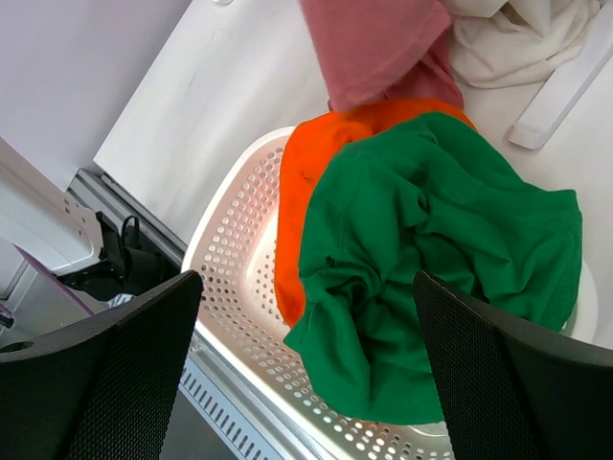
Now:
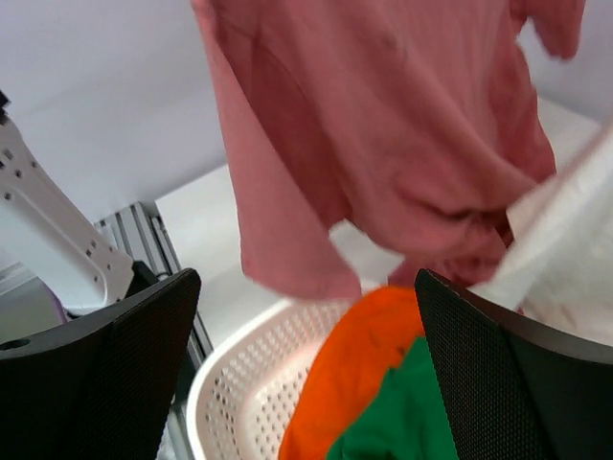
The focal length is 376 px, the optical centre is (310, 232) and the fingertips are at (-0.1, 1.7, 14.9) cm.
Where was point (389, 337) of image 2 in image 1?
[316, 169]
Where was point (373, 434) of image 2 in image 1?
[312, 250]
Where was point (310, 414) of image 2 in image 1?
[286, 264]
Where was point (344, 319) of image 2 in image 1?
[281, 170]
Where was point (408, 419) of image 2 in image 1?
[334, 224]
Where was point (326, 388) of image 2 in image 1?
[289, 237]
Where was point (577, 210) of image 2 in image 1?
out of view
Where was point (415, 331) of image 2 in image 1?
[334, 152]
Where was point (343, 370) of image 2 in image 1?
[295, 216]
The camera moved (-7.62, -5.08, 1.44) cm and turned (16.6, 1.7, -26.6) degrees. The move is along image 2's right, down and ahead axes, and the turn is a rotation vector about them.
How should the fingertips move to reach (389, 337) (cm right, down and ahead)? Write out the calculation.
In image 1: (316, 169)
Lens distortion: small
Corrected for the turn = (316, 169) rotated by (-16.6, -1.7, 26.6) degrees = (308, 282)
Disparity in x = 308 - 389 = -81 px
Pixels from centre = 308 - 310 = -2 px
Depth = (focal length * move right - pixels from centre * move ahead) / disparity = (376 * (-7.62) - (-2) * 1.44) / (-81) = (-2865.12 - (-2.88)) / (-81) = -2862.24 / (-81) = 35.3 cm
Right of the camera = (x - centre x) * depth / focal length = (389 - 310) * 35.3 / 376 = 7.4 cm
Down from the camera = (y - centre y) * depth / focal length = (337 - 232) * 35.3 / 376 = 9.9 cm
Offset = (right, down, depth) - fingertips = (7.4, 9.9, 35.3) - (-0.1, 1.7, 14.9) = (7.5, 8.2, 20.4) cm
If I closed now, would that point be between the fingertips? no
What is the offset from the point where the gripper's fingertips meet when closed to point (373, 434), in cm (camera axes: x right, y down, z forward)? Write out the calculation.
In image 1: (312, 250)
Lens distortion: small
Corrected for the turn = (312, 250) rotated by (-16.6, -1.7, 26.6) degrees = (266, 356)
Disparity in x = 266 - 373 = -107 px
Pixels from centre = 266 - 310 = -44 px
Depth = (focal length * move right - pixels from centre * move ahead) / disparity = (376 * (-7.62) - (-44) * 1.44) / (-107) = (-2865.12 - (-63.36)) / (-107) = -2801.76 / (-107) = 26.2 cm
Right of the camera: about 4.4 cm
Down from the camera: about 14.2 cm
Offset = (right, down, depth) - fingertips = (4.4, 14.2, 26.2) - (-0.1, 1.7, 14.9) = (4.5, 12.5, 11.3) cm
If I closed now, would that point be between the fingertips? no
